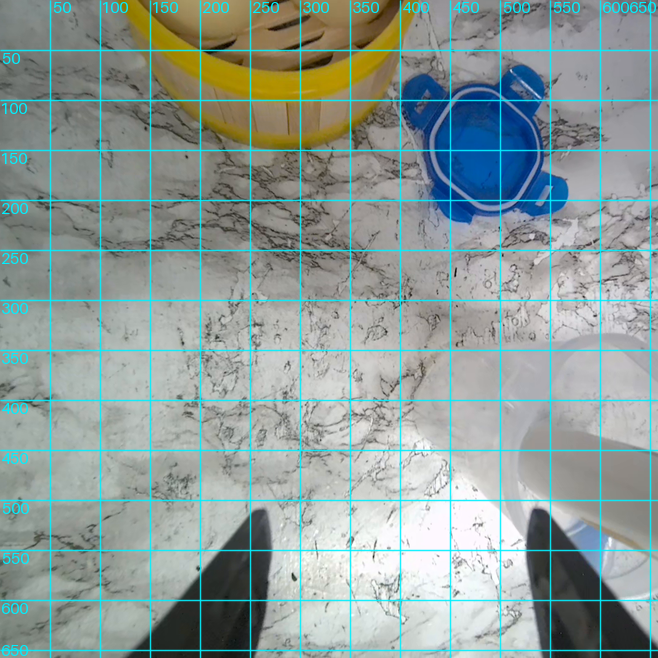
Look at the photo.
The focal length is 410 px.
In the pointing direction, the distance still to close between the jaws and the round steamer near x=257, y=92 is 15.5 cm.
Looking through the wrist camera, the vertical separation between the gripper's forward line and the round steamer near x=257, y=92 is 8.0 cm up.
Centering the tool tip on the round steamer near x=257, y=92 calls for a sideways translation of 6.3 cm to the left.
